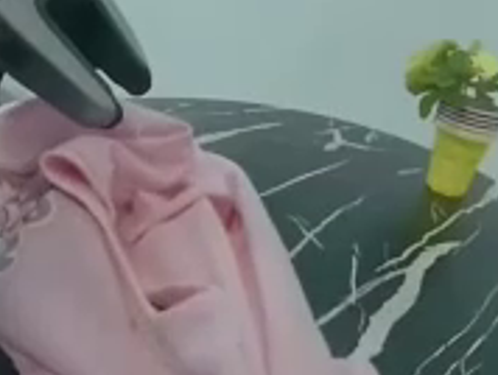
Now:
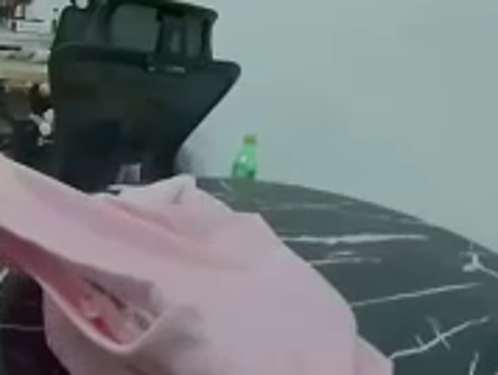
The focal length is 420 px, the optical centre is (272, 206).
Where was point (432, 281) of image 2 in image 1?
[292, 170]
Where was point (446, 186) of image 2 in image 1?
[295, 65]
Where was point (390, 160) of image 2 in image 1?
[230, 50]
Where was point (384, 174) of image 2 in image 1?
[228, 66]
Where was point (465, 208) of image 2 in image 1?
[320, 84]
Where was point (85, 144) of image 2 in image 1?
out of view
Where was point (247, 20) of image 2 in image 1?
out of view
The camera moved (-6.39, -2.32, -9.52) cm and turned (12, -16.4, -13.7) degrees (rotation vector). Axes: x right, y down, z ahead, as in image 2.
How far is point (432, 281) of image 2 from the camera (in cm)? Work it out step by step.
Match in image 1: (292, 170)
Lens distortion: too large to triangulate
Depth ≈ 54.1 cm
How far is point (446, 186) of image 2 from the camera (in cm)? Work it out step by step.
Match in image 1: (295, 65)
Lens distortion: too large to triangulate
Depth ≈ 100.7 cm
